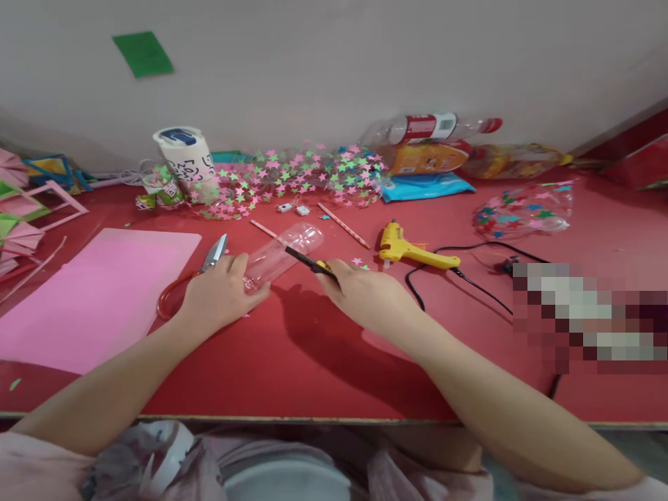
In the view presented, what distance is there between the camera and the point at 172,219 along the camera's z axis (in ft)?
1.293

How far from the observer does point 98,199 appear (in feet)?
1.304

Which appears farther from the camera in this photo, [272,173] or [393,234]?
[272,173]

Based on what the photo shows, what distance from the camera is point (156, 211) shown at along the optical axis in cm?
39.6

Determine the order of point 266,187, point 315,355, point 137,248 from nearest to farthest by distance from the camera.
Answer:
point 315,355
point 137,248
point 266,187

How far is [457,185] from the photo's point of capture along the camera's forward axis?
1.921 feet

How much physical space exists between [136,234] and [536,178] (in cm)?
90.8

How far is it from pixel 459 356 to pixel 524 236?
1.264 ft

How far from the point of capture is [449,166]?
57.0 cm

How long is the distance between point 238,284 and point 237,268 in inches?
1.07

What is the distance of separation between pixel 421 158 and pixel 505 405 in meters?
0.514

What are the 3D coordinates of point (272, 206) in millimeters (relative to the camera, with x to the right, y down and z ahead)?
(-135, -127, 468)

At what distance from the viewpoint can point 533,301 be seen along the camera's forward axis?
43.7 centimetres

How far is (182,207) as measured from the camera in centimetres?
41.5

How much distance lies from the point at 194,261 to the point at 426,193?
51.5 centimetres

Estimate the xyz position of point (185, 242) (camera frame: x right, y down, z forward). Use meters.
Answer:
(-0.280, -0.020, 0.359)

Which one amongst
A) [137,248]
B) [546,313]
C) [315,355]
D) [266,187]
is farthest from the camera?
[266,187]

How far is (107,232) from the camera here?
1.103 feet

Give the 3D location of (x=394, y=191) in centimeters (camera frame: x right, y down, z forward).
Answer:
(12.1, -17.0, 54.3)

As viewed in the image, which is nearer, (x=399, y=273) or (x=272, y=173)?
(x=399, y=273)

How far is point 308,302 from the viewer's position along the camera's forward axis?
0.329 m

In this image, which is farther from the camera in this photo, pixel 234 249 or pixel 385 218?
pixel 385 218

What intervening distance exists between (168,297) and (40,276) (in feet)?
0.834
